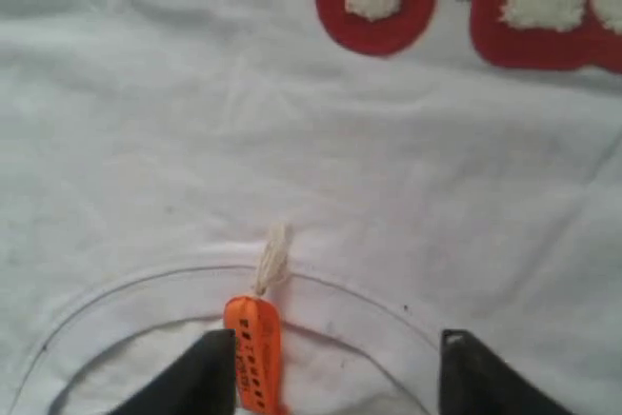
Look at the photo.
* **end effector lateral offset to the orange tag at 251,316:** left: 2.9 centimetres
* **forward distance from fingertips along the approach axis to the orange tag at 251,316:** 4.5 centimetres
